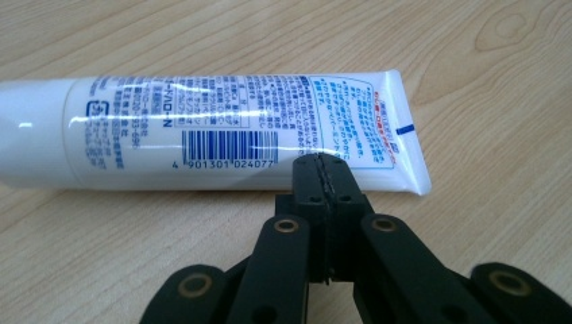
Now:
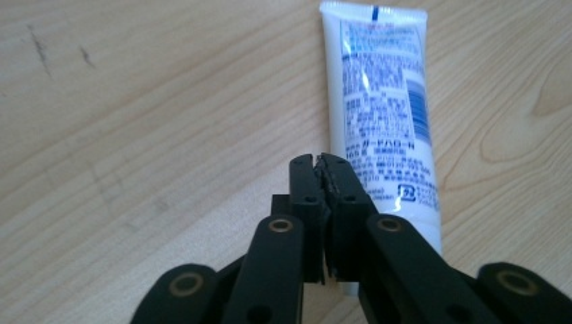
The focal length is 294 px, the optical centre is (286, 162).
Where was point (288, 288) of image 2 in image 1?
on the gripper
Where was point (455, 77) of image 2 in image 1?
[331, 65]
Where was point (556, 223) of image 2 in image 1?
[425, 221]
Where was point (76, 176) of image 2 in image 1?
out of view
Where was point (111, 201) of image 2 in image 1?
out of view
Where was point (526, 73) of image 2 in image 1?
[408, 61]
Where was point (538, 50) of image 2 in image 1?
[422, 37]
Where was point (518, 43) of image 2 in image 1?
[402, 30]
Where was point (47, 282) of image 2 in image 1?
out of view
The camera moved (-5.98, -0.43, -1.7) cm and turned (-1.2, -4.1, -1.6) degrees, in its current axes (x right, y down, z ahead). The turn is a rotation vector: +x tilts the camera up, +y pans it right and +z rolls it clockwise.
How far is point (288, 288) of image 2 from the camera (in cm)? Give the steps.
Same point in image 1: it moves with the camera, so can't triangulate
Depth by eye ~ 5.3 cm
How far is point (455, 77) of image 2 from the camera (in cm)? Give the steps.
Same point in image 1: (331, 65)
Lens distortion: small
Corrected for the turn = (331, 65) rotated by (1.2, 4.1, 1.6) degrees = (356, 58)
Disparity in x = 356 - 455 = -99 px
Pixels from centre = 356 - 286 = 70 px
Depth = (focal length * move right - pixels from centre * move ahead) / disparity = (294 * (-5.98) - 70 * (-1.7)) / (-99) = (-1758.12 - (-119)) / (-99) = -1639.12 / (-99) = 16.6 cm
